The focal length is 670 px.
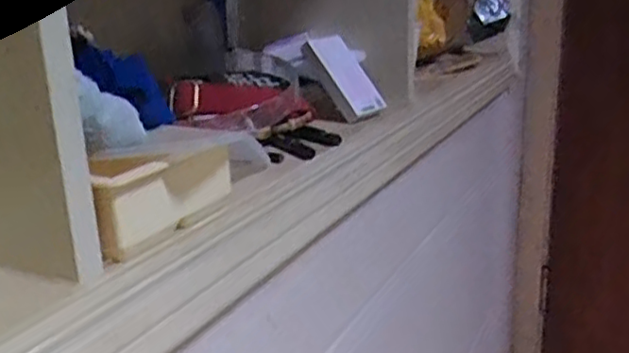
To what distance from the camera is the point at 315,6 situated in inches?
29.80

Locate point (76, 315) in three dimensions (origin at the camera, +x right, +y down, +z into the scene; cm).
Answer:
(-11.2, 6.6, 31.7)

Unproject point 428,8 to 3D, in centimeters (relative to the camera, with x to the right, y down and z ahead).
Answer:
(17.3, -25.6, 102.3)

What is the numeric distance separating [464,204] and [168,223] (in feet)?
3.84

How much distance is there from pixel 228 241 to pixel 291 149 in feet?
0.42

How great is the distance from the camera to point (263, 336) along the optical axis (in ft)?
4.00

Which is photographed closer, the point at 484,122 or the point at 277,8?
the point at 277,8

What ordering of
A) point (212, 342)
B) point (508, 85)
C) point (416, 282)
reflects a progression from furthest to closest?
point (416, 282), point (508, 85), point (212, 342)

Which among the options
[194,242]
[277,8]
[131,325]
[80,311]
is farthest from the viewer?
[277,8]

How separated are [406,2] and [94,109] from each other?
45.1cm

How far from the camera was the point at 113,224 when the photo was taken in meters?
0.34

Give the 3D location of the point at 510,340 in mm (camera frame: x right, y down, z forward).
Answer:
(453, 379, 1557)

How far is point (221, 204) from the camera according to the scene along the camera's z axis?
428 mm

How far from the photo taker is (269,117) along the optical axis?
0.56 meters

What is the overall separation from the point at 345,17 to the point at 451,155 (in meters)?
0.71

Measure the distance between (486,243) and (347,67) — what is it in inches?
37.25

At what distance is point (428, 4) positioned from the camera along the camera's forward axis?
102.7 cm

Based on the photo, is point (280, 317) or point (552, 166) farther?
point (552, 166)

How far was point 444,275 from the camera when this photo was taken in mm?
1478

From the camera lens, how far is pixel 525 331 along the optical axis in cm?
159.6

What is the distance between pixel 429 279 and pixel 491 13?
2.086ft

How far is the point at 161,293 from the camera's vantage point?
1.251 feet

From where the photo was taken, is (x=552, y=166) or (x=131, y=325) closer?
(x=131, y=325)
